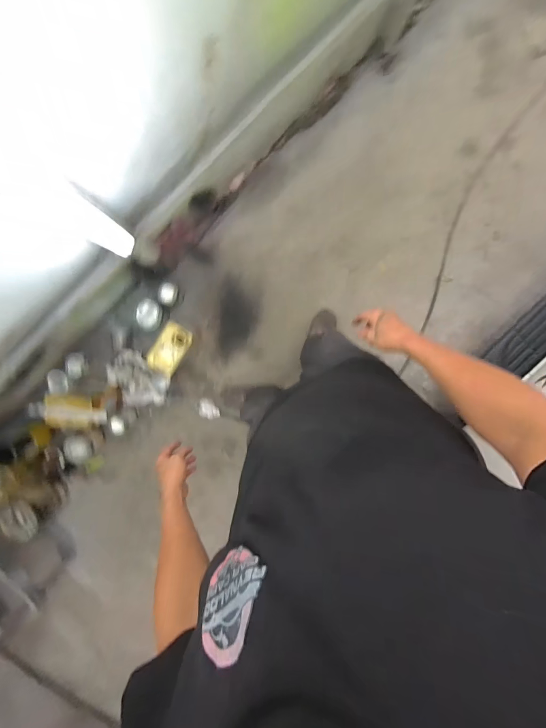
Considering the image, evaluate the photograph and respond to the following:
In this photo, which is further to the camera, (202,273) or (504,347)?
(202,273)

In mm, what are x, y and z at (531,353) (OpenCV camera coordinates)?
(868, -36, 1067)

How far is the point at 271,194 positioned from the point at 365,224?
386mm

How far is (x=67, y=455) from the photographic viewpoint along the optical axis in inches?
48.93

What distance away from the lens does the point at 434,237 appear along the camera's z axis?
1335 mm

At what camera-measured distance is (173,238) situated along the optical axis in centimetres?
129.9

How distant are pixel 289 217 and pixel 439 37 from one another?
2.884 feet

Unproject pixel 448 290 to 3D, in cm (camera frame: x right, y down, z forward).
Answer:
(74.7, -31.5, 135.3)

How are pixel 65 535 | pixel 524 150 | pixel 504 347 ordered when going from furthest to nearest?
pixel 65 535 → pixel 524 150 → pixel 504 347

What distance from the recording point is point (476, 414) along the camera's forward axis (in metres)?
0.411

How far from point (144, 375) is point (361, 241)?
3.353 ft

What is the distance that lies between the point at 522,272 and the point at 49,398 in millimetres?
1913

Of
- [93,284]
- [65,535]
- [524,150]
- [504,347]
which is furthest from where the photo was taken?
[65,535]

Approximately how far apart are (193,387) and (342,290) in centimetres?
75.5

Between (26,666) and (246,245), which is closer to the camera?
(246,245)

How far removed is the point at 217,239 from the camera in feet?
4.099

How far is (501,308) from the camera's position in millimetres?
1351

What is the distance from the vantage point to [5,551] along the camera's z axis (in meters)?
1.204

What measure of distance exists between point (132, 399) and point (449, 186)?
1.552m

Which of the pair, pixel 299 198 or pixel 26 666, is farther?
pixel 26 666

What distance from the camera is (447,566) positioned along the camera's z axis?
230mm

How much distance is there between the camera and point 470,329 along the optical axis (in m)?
1.376

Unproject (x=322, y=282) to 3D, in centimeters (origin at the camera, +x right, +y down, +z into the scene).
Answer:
(20.5, -34.0, 132.6)
